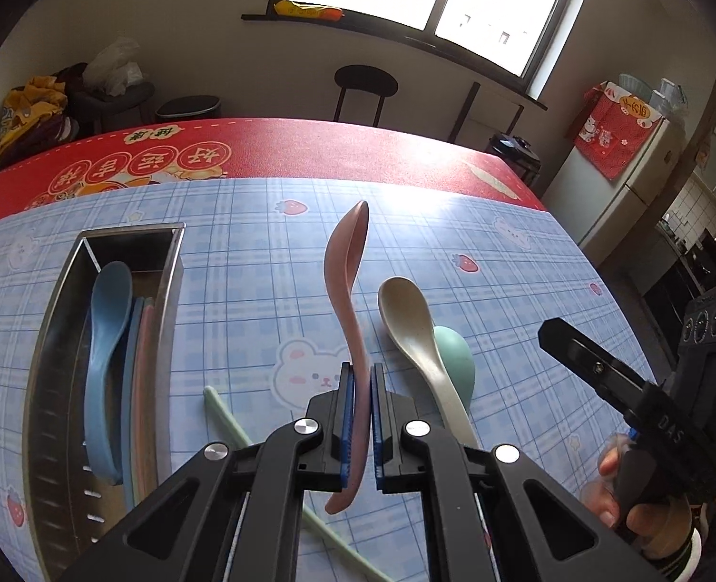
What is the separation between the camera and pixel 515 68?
110.5 cm

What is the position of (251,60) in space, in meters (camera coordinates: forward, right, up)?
(0.774, -0.392, 0.849)

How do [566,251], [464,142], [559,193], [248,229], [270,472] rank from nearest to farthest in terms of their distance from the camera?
1. [270,472]
2. [248,229]
3. [566,251]
4. [464,142]
5. [559,193]

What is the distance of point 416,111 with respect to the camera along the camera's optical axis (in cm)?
112.9

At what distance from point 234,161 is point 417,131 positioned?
3.845ft

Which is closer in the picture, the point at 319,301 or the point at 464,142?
the point at 319,301

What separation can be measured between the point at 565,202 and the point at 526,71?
828 millimetres

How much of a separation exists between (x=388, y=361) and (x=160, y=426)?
0.148 metres

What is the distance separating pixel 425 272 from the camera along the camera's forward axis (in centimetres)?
25.9

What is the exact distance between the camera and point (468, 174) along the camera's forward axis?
44.7 centimetres

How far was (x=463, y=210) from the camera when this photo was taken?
35.8cm

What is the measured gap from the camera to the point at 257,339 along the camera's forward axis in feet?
0.592

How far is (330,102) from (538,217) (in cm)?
95.7

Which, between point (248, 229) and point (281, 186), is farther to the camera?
point (281, 186)

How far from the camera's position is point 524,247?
1.138 feet

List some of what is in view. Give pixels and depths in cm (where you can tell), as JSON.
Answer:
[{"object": "metal utensil box", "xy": [53, 360]}, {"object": "pink spoon", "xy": [347, 283], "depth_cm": 12.3}, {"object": "fridge", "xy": [624, 188]}, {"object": "red mat", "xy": [315, 145], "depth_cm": 37.2}, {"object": "stool", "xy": [365, 86], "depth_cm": 92.3}, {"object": "teal spoon", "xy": [456, 360], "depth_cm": 18.8}]

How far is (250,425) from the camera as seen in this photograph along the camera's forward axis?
0.477 feet

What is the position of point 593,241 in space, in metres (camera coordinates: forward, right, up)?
(1.271, 1.353, 0.291)
